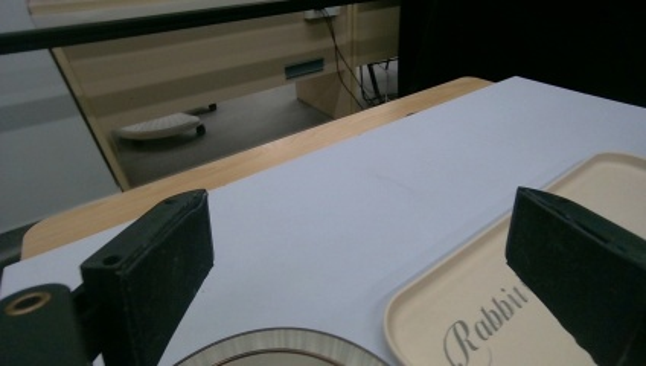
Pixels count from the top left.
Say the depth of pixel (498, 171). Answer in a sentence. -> The camera sees pixel (498, 171) at a depth of 38.1 cm.
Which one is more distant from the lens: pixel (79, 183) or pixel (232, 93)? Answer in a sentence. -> Out of pixel (79, 183) and pixel (232, 93), the one further from the camera is pixel (232, 93).
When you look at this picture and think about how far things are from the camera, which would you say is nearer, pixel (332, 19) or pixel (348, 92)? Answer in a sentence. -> In the depth comparison of pixel (332, 19) and pixel (348, 92), the closer one is pixel (332, 19).
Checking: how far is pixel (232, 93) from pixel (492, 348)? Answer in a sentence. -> A straight line from pixel (232, 93) to pixel (492, 348) would be 134.9 cm long.
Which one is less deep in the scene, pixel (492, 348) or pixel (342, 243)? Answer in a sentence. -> Between pixel (492, 348) and pixel (342, 243), the one closer to the camera is pixel (492, 348).
